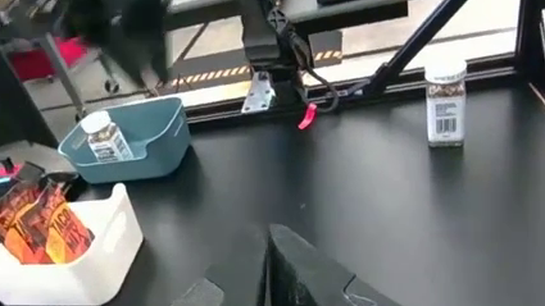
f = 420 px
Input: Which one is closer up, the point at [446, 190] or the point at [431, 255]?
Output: The point at [431, 255]
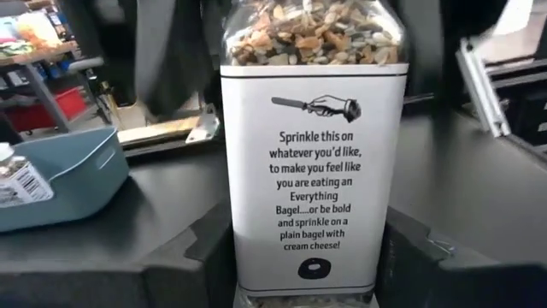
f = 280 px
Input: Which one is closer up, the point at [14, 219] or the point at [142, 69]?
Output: The point at [142, 69]
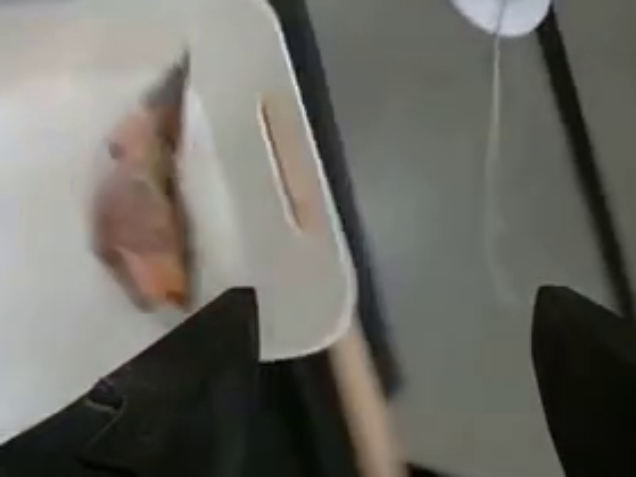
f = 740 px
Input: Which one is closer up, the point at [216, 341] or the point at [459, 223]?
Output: The point at [216, 341]
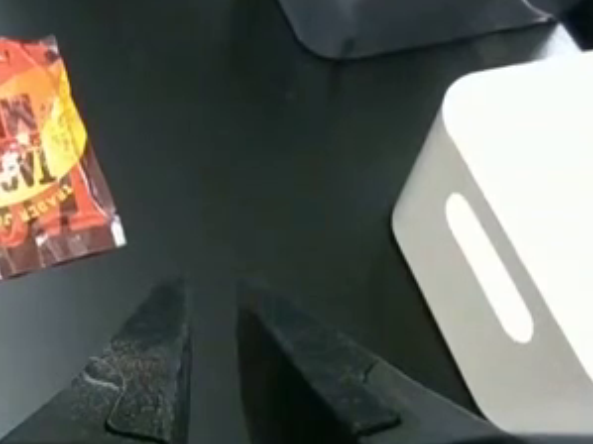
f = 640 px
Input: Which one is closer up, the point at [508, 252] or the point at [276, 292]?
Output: The point at [508, 252]
